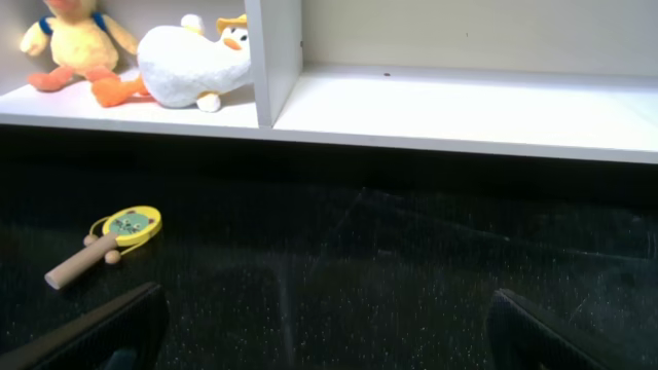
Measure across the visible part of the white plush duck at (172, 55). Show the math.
True size ≈ 7.4 cm
Endpoints: (172, 27), (172, 107)
Apparent size = 107 - 27 = 80 px
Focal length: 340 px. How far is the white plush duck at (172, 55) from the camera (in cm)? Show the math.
Distance = focal length × true size / apparent size = 340 × 7.4 / 80 = 31.4 cm
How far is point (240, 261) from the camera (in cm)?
29.9
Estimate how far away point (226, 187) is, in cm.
38.4
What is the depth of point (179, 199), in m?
0.37
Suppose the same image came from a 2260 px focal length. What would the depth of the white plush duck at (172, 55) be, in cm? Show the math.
Distance = focal length × true size / apparent size = 2260 × 7.4 / 80 = 209.1 cm
